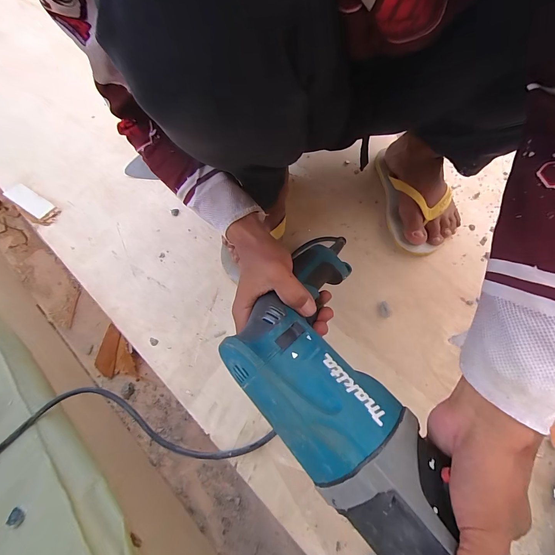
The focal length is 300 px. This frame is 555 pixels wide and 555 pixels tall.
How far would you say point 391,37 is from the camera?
229 millimetres

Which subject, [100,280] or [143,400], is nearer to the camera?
[100,280]

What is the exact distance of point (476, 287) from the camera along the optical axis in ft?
1.519

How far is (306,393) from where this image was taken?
240 millimetres

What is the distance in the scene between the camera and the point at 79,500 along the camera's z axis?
369 mm

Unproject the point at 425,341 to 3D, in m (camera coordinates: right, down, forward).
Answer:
(0.208, 0.087, 0.429)

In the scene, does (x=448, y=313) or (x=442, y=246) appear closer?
(x=448, y=313)

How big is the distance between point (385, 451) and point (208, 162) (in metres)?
0.289

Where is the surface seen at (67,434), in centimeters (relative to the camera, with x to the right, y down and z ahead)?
(-27.5, 20.4, 41.6)

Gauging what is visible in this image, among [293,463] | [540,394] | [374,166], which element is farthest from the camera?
[374,166]

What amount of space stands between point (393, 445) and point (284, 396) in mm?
89

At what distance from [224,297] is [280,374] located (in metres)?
0.255

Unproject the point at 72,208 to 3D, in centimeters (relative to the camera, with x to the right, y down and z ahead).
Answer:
(-39.6, -13.5, 57.6)

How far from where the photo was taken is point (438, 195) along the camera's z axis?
0.492 meters

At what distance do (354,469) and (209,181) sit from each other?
1.002 ft

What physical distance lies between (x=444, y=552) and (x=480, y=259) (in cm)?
41.0

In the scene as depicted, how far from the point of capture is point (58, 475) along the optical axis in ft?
1.262

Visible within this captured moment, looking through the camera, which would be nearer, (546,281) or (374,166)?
(546,281)

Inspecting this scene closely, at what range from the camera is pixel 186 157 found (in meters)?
0.342

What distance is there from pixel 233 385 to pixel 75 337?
1.596 ft

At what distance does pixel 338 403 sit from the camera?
9.51 inches

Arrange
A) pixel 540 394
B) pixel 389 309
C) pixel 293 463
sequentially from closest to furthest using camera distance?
pixel 540 394, pixel 293 463, pixel 389 309

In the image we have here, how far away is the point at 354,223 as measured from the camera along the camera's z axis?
1.750ft
